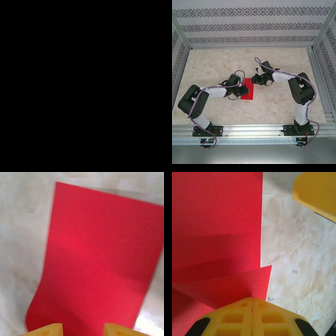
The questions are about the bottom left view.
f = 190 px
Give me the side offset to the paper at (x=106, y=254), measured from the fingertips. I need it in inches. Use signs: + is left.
-0.6
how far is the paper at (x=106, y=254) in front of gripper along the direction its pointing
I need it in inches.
1.8
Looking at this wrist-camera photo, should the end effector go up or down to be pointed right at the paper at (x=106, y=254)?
up
